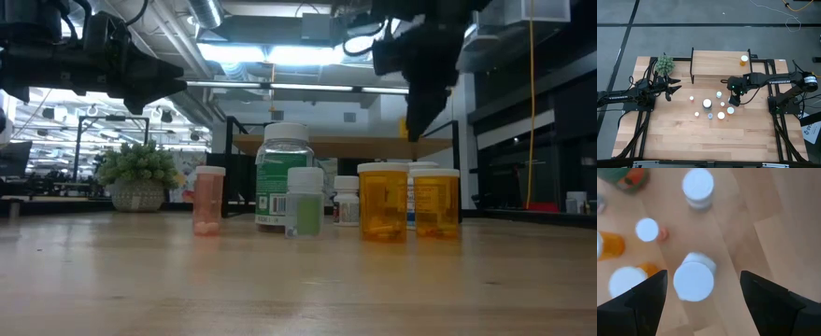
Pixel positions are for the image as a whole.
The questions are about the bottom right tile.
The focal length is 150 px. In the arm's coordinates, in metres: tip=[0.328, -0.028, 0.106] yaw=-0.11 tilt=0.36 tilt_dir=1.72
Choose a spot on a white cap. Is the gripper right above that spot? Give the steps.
White cap: pixel (693, 280)
Spot straight below the gripper: (705, 271)
Gap right in the picture ~ -0.010 m
Gap up in the picture ~ -0.008 m
Picture right, in the arm's axes = (cos(yaw), sin(yaw)) = (cos(-0.11), sin(-0.11)) = (0.994, -0.110)
Picture up, in the arm's axes = (-sin(yaw), cos(yaw)) = (0.110, 0.994)
Move = gap right * picture right + gap up * picture up = -0.010 * (0.994, -0.110) + (-0.008) * (0.110, 0.994) = (-0.011, -0.007) m
Target = tip + move = (0.328, -0.028) + (-0.011, -0.007) = (0.317, -0.035) m
Length of the move = sqrt((-0.011)**2 + (-0.007)**2) = 0.013 m
Lined up (within 0.02 m)? 0.013 < 0.02, so yes
